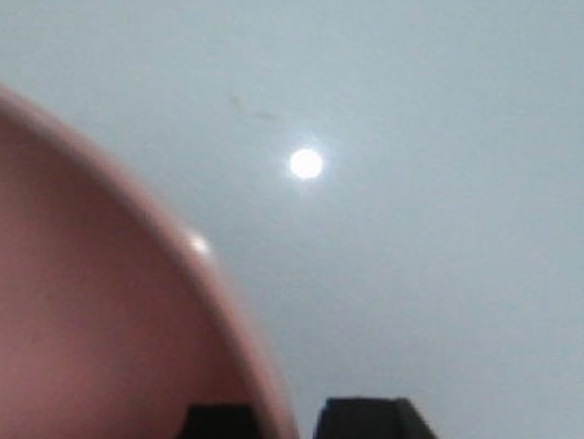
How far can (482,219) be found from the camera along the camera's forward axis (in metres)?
0.351

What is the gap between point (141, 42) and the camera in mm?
410

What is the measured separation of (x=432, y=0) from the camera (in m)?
0.405

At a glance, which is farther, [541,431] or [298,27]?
[298,27]

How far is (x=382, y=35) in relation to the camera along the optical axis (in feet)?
1.308

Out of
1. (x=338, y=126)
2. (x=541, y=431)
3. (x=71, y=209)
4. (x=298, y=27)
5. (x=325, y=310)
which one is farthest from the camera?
(x=298, y=27)

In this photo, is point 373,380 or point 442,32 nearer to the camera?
point 373,380

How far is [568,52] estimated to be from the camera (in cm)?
38.4

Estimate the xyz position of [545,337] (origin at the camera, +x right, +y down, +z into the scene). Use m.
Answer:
(0.101, 0.047, 0.326)

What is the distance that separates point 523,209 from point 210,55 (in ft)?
0.547

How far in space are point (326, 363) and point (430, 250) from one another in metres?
0.066

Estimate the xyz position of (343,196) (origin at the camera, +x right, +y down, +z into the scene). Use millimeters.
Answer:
(23, -10, 362)

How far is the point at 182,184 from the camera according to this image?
0.372 meters

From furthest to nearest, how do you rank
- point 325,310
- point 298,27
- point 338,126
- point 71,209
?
point 298,27 > point 338,126 > point 325,310 > point 71,209

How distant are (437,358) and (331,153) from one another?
0.347ft

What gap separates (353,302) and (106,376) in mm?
201

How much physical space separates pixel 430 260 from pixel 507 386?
0.060 meters

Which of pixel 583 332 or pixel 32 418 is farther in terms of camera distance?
pixel 583 332

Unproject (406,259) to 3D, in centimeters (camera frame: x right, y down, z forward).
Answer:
(4.8, 1.7, 34.6)

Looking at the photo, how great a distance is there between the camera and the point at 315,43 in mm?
400

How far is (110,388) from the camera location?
14.8cm

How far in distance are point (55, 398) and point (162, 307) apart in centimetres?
2.6

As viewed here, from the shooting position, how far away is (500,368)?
32.2 centimetres
